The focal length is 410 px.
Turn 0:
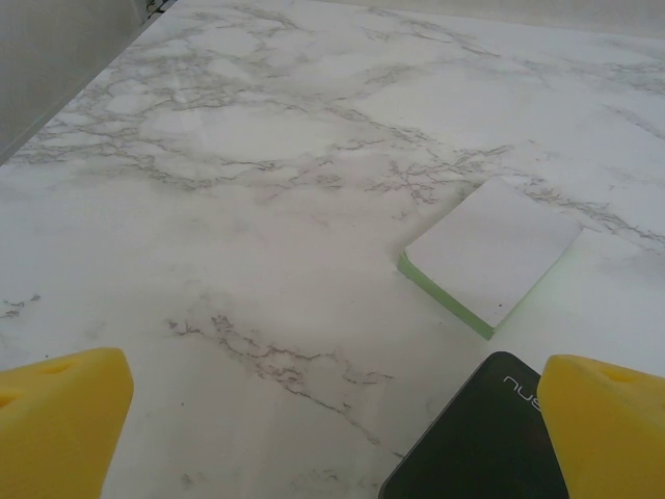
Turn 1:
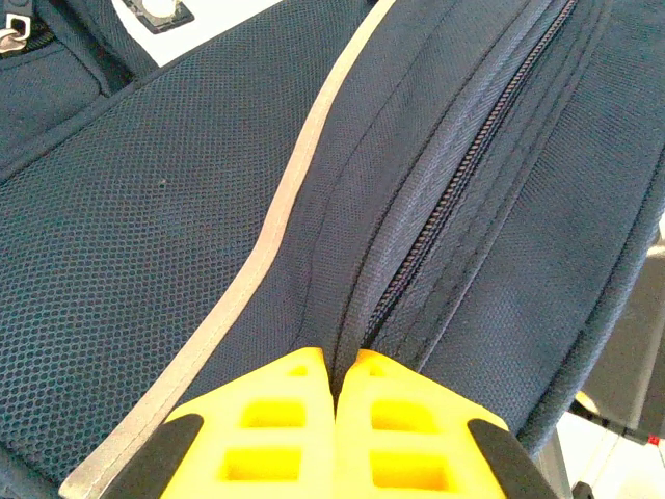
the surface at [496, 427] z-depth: 2.4 inches
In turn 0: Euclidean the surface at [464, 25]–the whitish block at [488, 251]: 9.8 inches
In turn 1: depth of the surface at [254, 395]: 2.8 inches
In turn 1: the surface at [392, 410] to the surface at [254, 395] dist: 1.0 inches
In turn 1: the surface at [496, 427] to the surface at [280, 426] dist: 1.4 inches
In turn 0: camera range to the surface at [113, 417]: 3.5 inches
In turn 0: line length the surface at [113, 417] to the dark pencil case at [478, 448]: 4.2 inches
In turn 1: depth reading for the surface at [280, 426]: 2.8 inches
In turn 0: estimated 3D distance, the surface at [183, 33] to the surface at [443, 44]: 8.4 inches
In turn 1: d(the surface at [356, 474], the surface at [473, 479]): 0.6 inches
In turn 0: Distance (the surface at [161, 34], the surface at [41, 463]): 13.9 inches
